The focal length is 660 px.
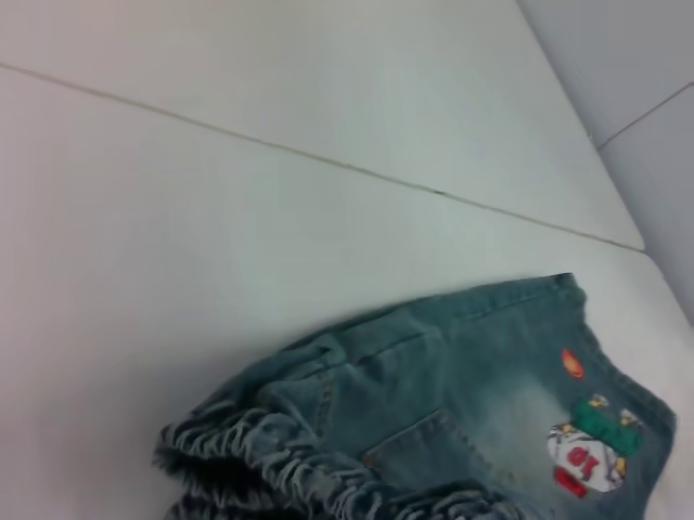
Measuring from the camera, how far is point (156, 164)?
1.220ft

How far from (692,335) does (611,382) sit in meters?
0.32

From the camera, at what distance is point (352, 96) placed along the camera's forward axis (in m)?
0.56

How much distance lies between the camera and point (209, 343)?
1.089 feet

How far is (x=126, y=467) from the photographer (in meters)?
0.27

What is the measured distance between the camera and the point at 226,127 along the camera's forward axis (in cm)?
42.9

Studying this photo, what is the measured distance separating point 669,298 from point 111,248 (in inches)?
29.51

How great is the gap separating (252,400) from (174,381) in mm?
37

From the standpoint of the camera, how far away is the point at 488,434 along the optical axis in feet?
1.42

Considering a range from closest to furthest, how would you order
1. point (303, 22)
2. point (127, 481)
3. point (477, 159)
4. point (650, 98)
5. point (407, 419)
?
point (127, 481) < point (407, 419) < point (303, 22) < point (477, 159) < point (650, 98)

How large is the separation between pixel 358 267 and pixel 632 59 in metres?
0.71

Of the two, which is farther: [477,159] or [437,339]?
[477,159]

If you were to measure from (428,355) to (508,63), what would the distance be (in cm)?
61.1

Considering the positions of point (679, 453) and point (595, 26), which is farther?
point (595, 26)

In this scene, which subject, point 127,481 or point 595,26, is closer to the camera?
point 127,481

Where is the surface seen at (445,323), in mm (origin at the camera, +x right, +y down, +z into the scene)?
(74, 42, 463)

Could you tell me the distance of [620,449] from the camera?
1.753 feet

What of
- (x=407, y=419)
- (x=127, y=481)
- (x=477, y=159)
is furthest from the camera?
(x=477, y=159)

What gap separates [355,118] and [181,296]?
0.887ft

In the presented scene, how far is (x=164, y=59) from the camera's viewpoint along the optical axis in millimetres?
423

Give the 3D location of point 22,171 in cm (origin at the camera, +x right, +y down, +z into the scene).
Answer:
(-14.8, -4.3, 31.2)

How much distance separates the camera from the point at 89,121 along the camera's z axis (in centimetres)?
35.5

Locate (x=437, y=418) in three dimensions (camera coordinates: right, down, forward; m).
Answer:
(0.060, 0.096, 0.407)
